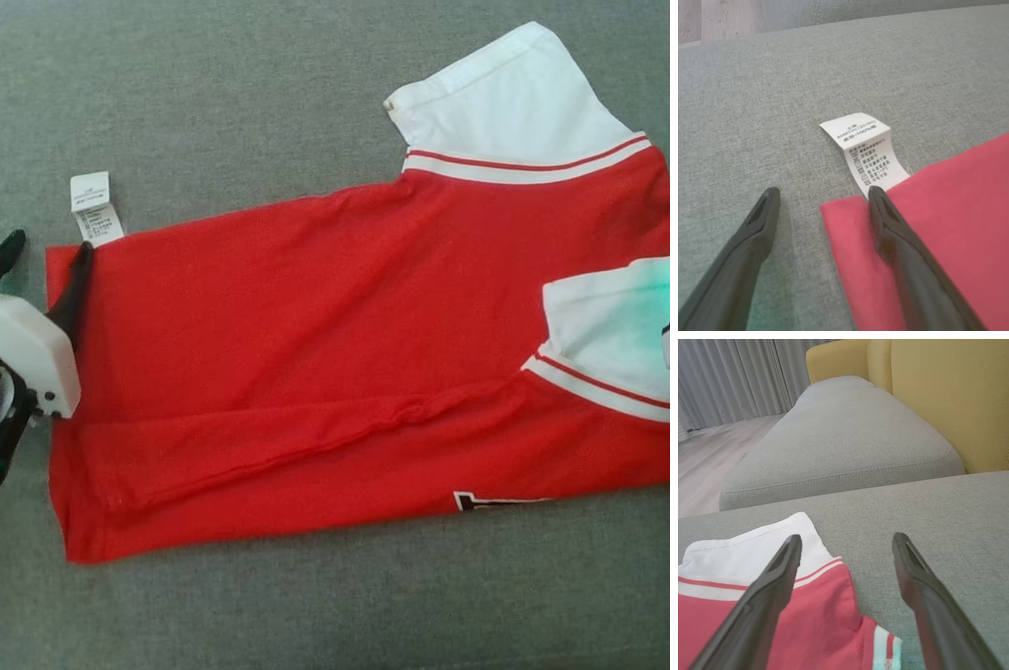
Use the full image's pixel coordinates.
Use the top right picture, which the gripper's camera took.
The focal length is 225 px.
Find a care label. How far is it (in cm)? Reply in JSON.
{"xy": [866, 151], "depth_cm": 11.8}
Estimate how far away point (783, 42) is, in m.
0.191
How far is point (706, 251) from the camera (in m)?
0.099
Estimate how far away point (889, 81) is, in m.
0.155
